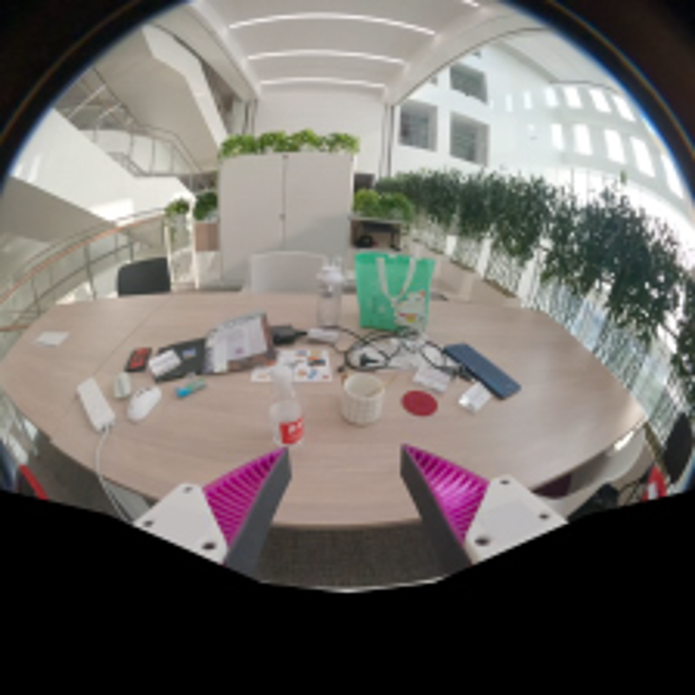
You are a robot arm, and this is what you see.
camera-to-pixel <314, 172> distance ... 256.3 centimeters
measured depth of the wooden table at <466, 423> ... 54.5 centimeters
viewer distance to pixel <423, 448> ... 48.5 centimeters
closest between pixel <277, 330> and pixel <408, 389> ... pixel <408, 389>
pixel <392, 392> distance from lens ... 63.0 centimeters
